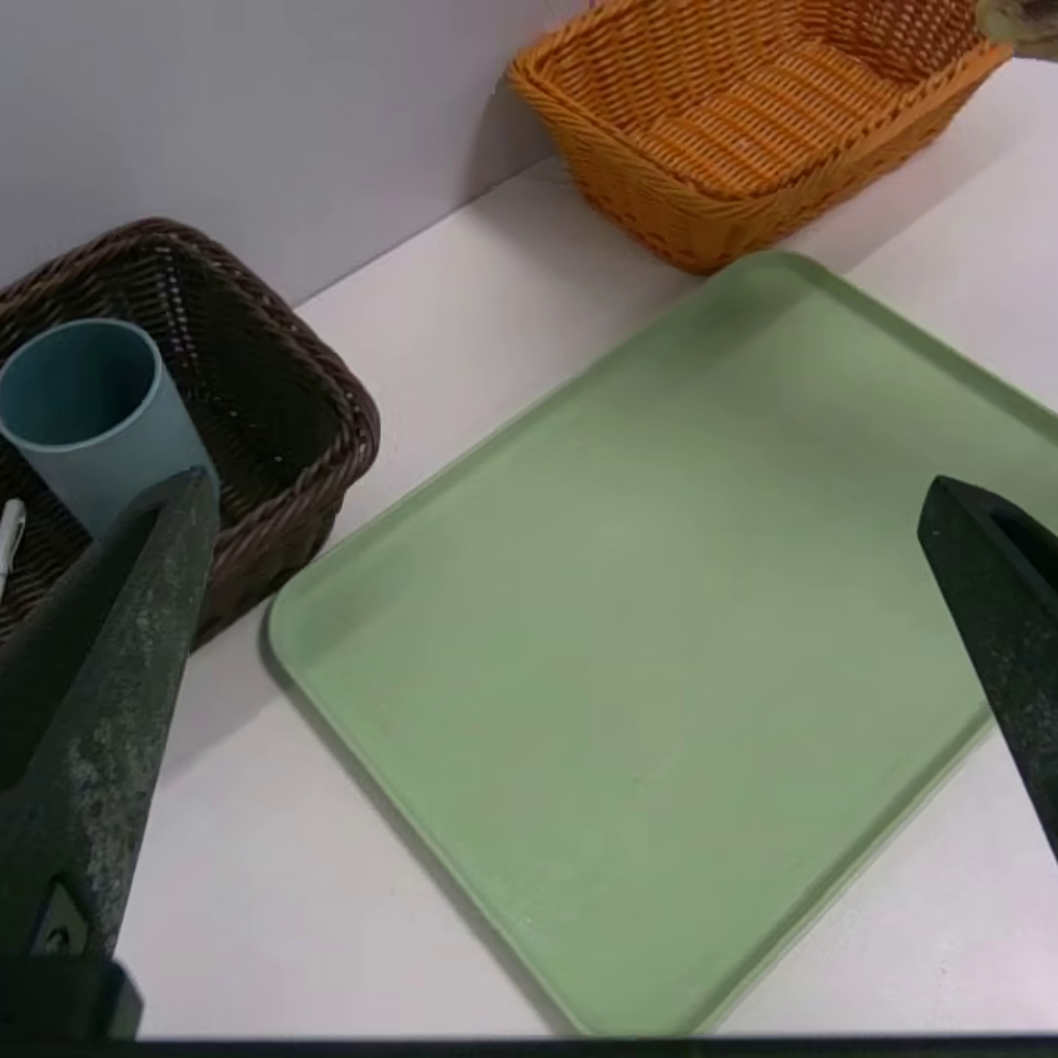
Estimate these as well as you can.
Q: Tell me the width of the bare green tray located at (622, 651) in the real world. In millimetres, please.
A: 271
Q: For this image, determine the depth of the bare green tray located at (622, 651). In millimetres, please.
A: 443
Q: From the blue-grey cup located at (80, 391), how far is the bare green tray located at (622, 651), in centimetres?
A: 27.9
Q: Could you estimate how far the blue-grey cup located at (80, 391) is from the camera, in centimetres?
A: 43.6
